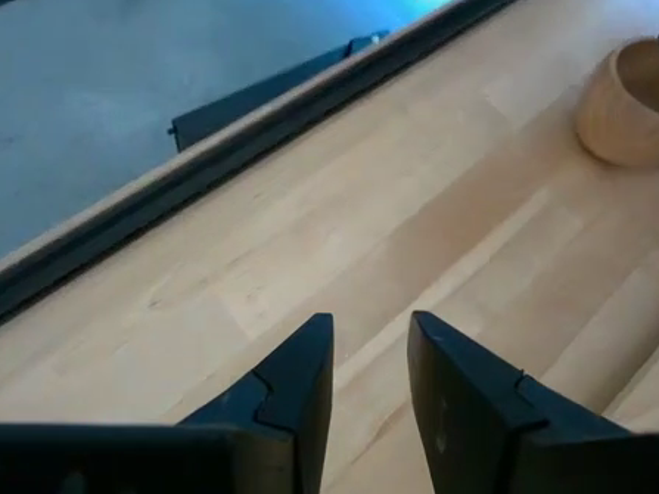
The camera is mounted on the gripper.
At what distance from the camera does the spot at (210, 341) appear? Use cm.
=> 29.4 cm from the camera.
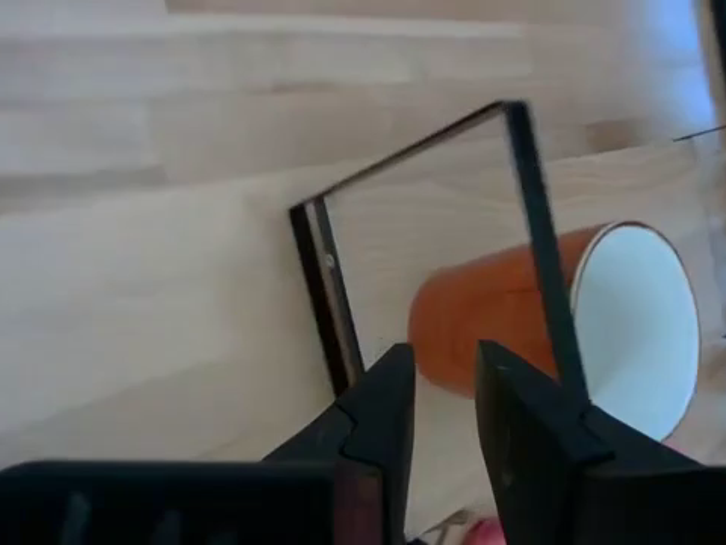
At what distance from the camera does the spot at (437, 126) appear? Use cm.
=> 36.4 cm from the camera.
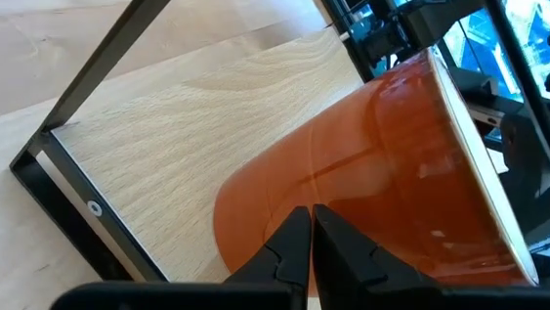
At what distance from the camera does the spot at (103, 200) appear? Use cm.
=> 12.8 cm from the camera.
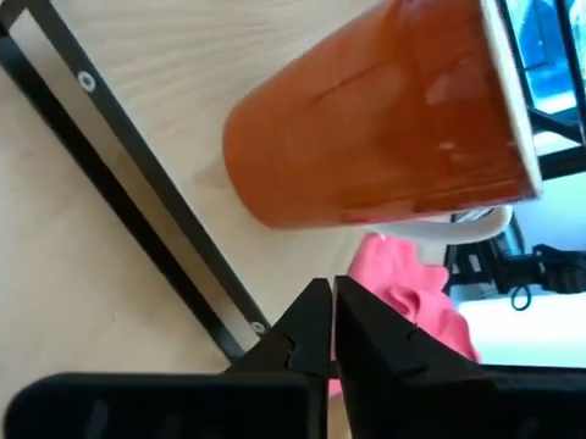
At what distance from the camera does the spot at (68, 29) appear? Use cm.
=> 13.9 cm from the camera.
